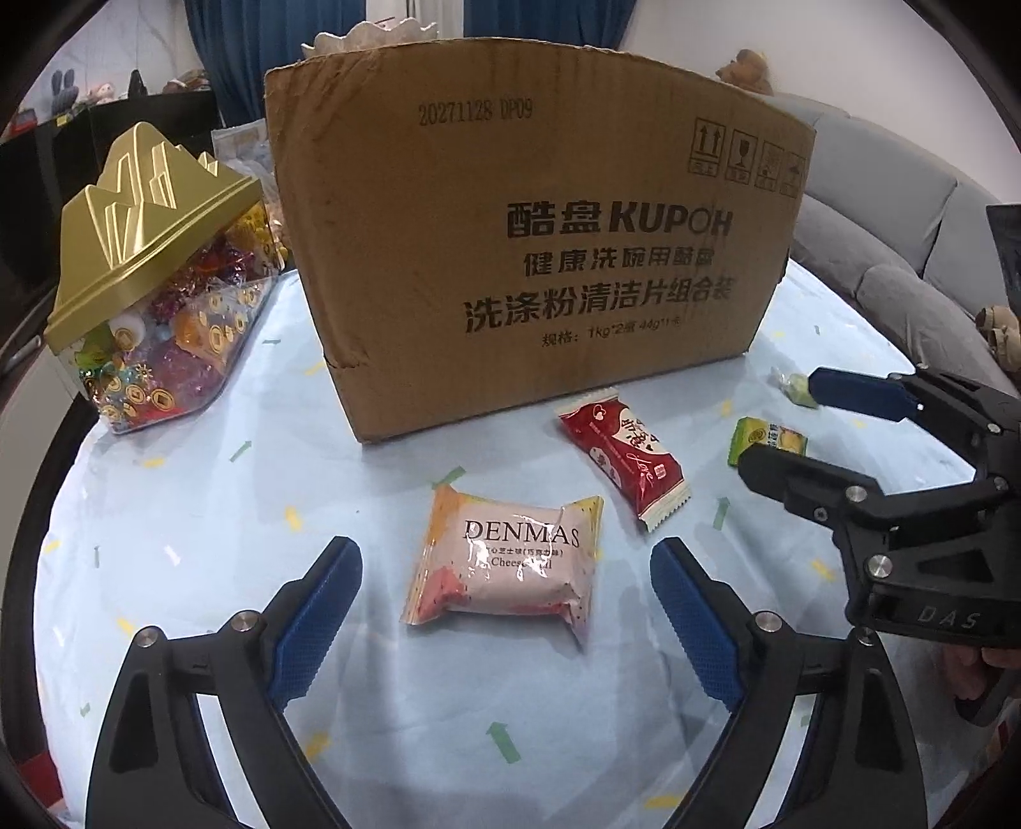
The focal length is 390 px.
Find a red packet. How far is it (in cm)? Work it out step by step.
Pixel: (600, 424)
Edges: (603, 471), (650, 432)
Size in pixels = √((650 − 603)² + (471 − 432)²) = 61 px
Actual size ≈ 2.4 cm
Distance = focal length × actual size ÷ size in pixels = 390 × 2.4 ÷ 61 = 15.3 cm
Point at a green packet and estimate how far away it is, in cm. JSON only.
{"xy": [753, 430], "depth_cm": 16.1}
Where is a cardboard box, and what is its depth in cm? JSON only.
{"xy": [512, 222], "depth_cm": 11.2}
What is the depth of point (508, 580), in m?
0.105
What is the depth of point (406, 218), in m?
0.100
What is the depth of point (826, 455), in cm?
16.0
